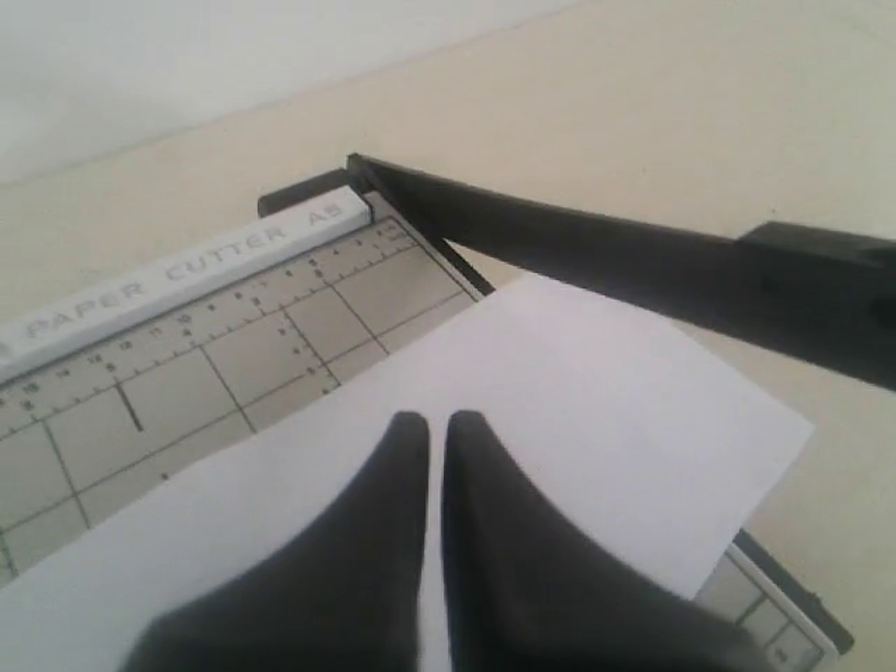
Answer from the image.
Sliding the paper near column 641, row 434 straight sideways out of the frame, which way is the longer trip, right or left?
left

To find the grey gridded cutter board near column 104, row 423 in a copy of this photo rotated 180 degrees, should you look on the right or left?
right

